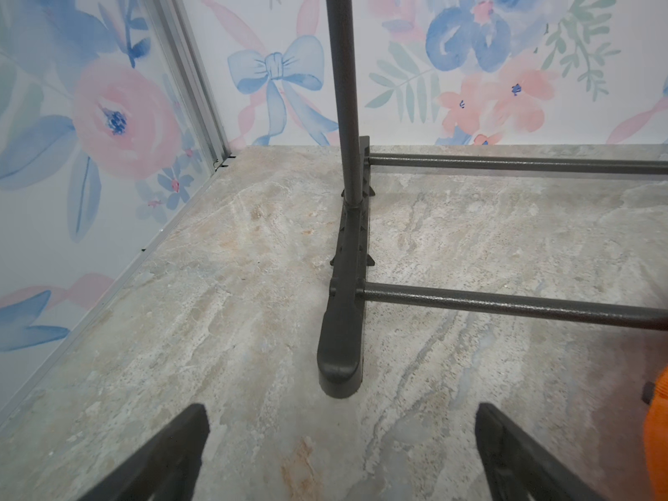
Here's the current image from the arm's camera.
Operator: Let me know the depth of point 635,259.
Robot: It's 22.1 centimetres away.
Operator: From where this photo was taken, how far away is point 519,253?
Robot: Approximately 23.9 centimetres.
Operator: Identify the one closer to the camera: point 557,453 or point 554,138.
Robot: Point 557,453 is closer.
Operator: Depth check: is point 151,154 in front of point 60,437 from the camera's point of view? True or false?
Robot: false
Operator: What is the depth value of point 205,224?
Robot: About 30.9 centimetres.
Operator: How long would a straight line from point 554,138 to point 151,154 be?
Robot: approx 54.8 centimetres
